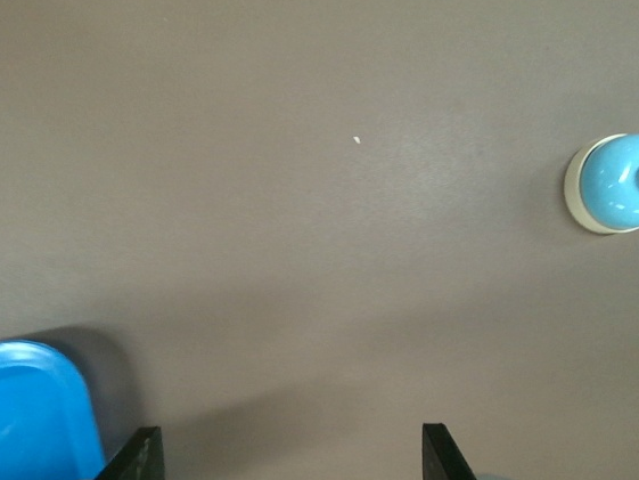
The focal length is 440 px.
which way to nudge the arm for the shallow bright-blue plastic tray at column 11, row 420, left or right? left
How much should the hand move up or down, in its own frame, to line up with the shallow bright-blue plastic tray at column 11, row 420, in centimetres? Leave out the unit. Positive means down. 4.2
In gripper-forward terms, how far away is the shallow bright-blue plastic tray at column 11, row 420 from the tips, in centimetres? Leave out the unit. 9.9
